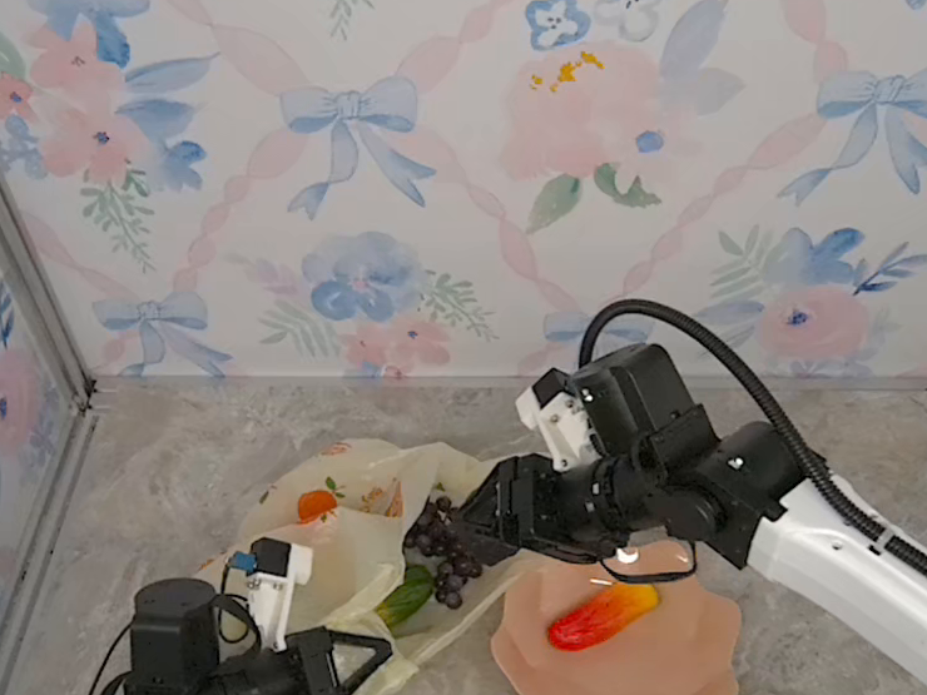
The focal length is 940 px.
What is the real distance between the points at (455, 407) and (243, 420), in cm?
27.4
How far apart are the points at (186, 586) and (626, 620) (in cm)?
48.0
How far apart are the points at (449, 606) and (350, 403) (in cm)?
35.0
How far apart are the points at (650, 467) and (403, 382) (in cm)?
67.7
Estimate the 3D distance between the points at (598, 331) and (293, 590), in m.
0.319
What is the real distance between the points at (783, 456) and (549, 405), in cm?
21.5
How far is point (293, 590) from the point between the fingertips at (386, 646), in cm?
10.4
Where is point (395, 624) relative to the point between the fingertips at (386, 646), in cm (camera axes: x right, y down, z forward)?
-0.8, 0.9, 18.5
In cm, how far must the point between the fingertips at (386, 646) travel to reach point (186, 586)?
19.5
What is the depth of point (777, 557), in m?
0.556
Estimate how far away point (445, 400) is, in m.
1.234
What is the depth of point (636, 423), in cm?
62.5
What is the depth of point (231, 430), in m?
1.201
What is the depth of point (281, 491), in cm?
100.6
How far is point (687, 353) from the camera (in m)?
1.265
